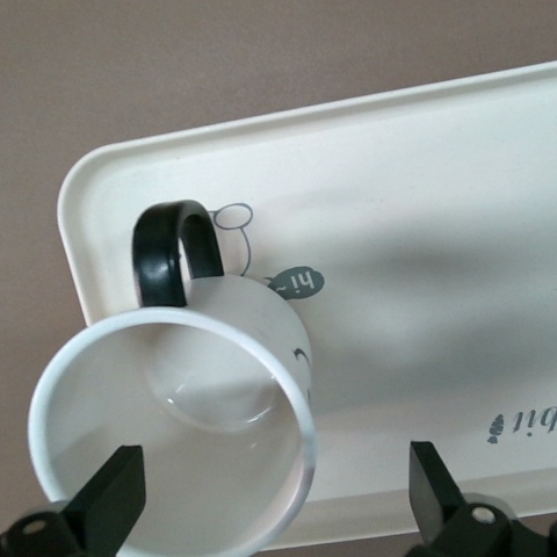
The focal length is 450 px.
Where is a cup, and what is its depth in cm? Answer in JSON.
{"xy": [196, 376], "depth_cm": 23.5}
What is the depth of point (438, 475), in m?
0.12
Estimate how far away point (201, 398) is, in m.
0.24
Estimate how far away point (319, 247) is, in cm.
22.0
